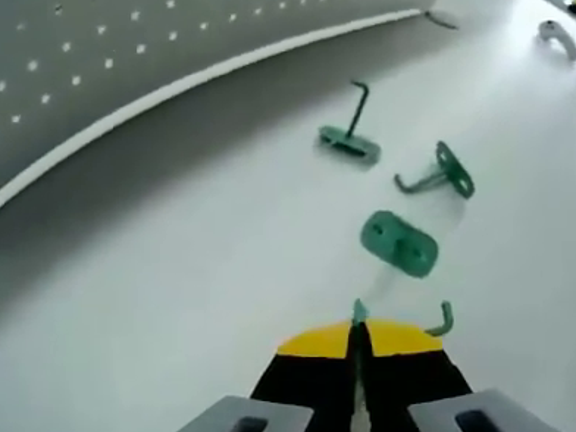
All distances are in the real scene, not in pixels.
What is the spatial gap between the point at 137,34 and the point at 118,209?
0.11 meters

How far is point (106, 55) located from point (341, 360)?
21.4 cm

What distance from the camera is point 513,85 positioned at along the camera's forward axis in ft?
0.94

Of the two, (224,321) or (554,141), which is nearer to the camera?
(224,321)

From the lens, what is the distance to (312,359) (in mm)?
84

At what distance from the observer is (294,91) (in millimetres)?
236

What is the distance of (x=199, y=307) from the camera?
147mm

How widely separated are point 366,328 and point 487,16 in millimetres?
664

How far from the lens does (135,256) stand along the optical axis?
158mm

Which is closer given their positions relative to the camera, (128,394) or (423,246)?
(128,394)

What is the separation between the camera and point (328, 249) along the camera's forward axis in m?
0.17

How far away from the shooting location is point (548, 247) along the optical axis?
0.548ft

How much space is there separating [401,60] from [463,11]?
343 mm

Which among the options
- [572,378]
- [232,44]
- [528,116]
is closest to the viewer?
[572,378]

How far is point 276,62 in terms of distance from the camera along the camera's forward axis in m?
0.26

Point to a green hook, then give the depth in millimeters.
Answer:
(447, 319), 145 millimeters

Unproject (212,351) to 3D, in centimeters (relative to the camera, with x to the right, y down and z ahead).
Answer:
(-3.8, 6.4, 13.6)

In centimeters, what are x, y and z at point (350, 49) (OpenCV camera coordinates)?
(5.9, -17.1, 28.4)
